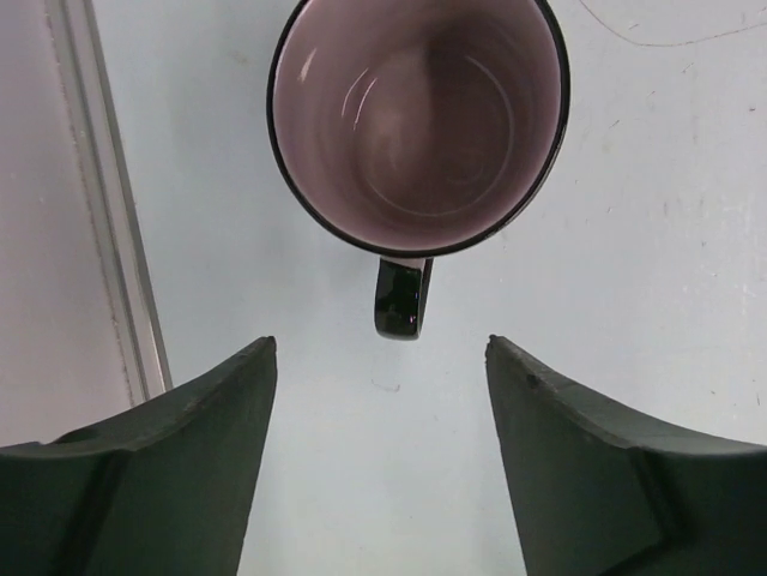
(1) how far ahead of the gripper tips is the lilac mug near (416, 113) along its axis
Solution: 12 centimeters
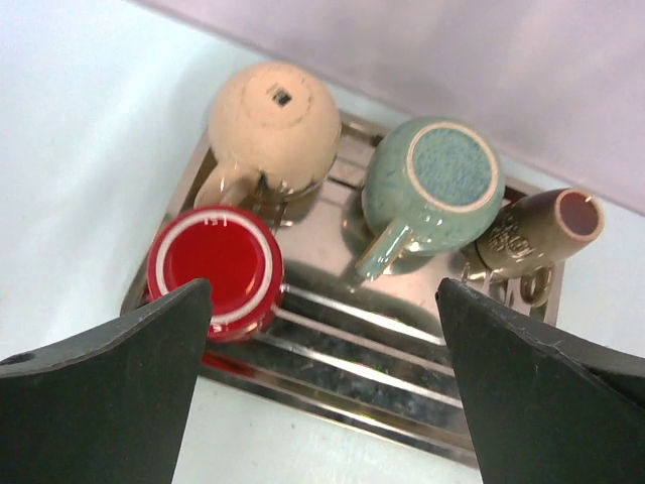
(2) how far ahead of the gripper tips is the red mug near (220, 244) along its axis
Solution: 7 centimeters
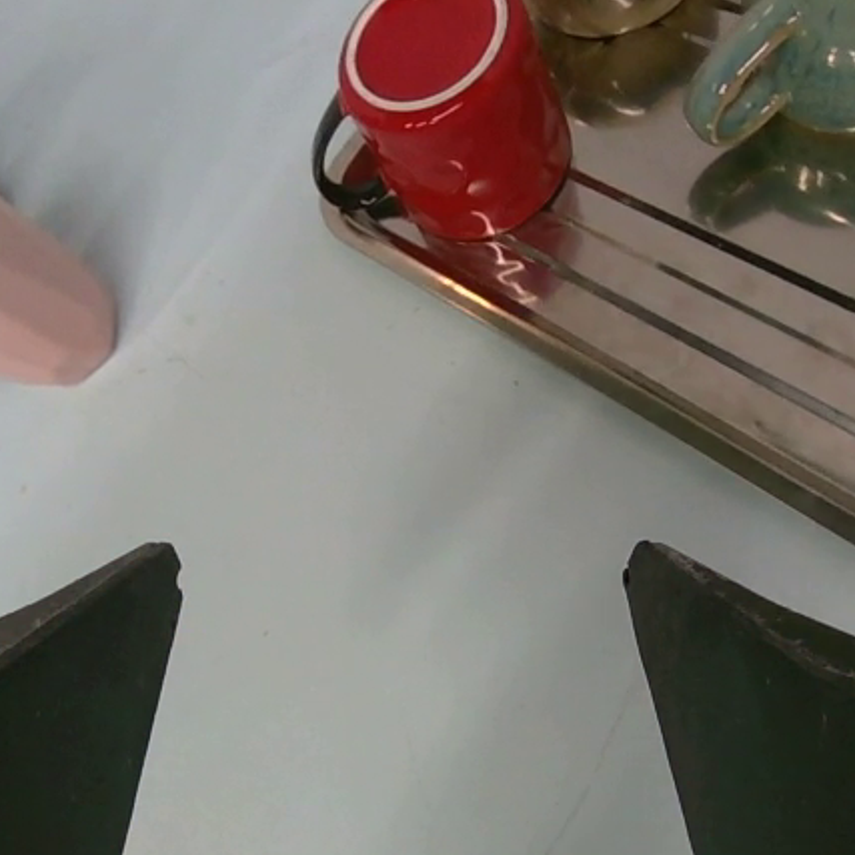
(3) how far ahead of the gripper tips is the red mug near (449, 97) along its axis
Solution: 22 centimeters
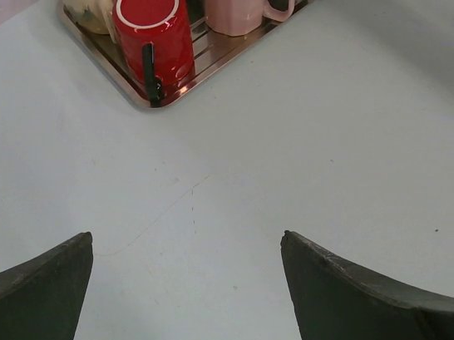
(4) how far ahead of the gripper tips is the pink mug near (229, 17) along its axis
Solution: 36 centimeters
